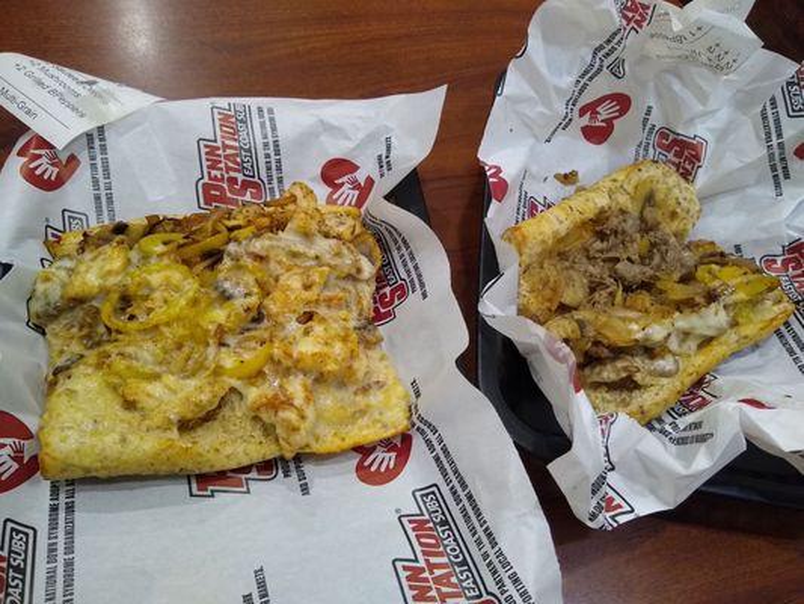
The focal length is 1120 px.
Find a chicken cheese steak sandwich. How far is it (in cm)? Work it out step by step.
Location: (211, 342)
Edges: (49, 369), (368, 317)
Span in the image = √((368 - 49)² + (369 - 317)²) = 323 px
Real span ≈ 15.5 cm
Depth = focal length × real span / span in the image = 1120 × 15.5 / 323 = 53.7 cm
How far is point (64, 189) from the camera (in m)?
0.567
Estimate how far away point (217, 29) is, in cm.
69.0
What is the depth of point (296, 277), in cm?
55.4
